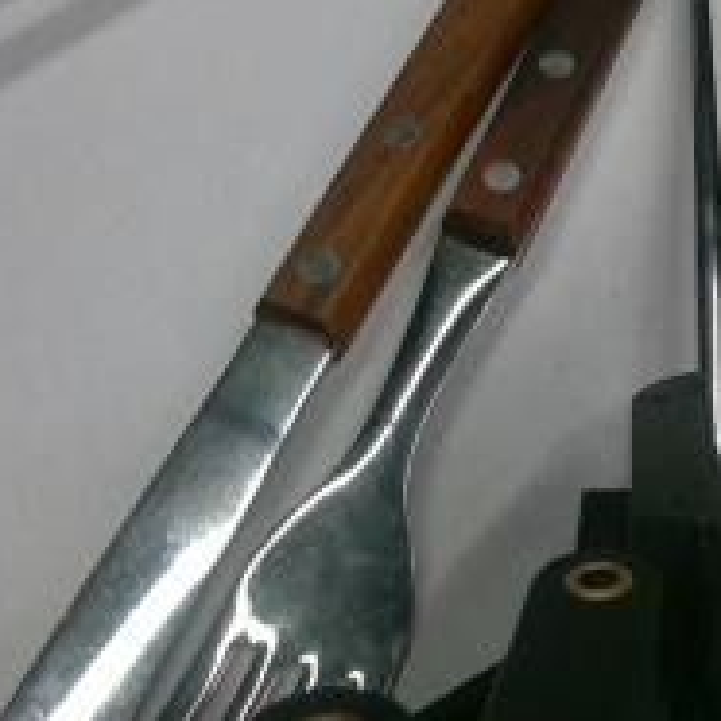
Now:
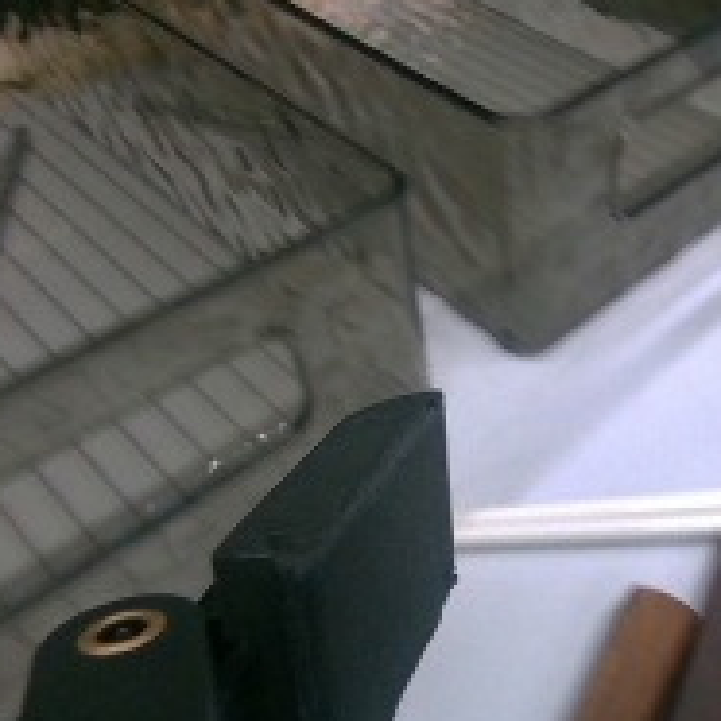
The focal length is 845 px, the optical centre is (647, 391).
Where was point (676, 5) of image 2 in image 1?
out of view
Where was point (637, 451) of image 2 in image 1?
out of view
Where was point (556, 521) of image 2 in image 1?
out of view
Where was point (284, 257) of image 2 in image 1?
out of view
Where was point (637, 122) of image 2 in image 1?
out of view
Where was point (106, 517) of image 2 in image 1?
out of view
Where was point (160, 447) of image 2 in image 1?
out of view
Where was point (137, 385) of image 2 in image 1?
out of view
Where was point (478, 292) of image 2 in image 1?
out of view
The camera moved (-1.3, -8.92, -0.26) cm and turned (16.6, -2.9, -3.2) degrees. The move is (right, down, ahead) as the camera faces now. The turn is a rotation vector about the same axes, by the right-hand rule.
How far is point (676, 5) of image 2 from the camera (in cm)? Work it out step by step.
Match in image 1: out of view, so can't triangulate
Depth by eye ≈ 32.8 cm
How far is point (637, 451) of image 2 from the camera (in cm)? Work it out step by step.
Match in image 1: out of view, so can't triangulate
Depth by eye ≈ 22.8 cm
